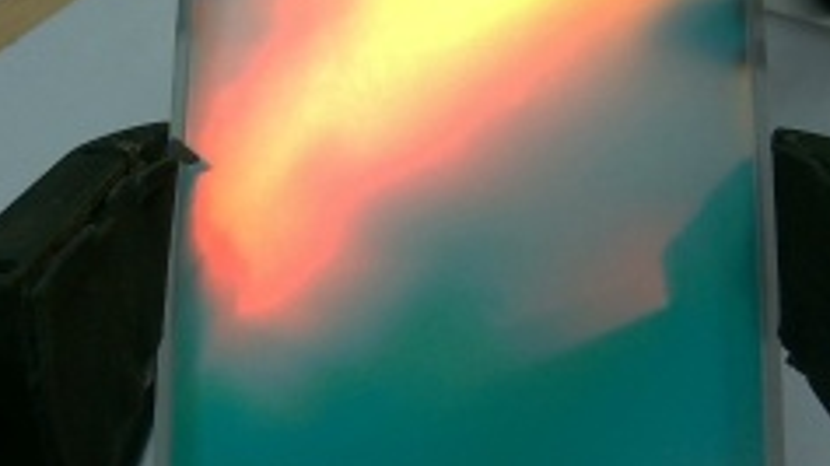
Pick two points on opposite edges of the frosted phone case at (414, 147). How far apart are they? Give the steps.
Physical size ≈ 6.3 cm
Edges: (190, 147), (754, 147)
Size in pixels = 754 − 190 = 564 px
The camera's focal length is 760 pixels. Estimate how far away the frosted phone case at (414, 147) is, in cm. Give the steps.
Distance = focal length × physical size ÷ size in pixels = 760 × 6.3 ÷ 564 = 8.5 cm
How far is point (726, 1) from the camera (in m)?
0.088
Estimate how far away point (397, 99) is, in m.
0.085
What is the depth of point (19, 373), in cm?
6.3
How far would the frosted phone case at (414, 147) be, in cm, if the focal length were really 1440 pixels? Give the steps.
Distance = focal length × physical size ÷ size in pixels = 1440 × 6.3 ÷ 564 = 16.1 cm
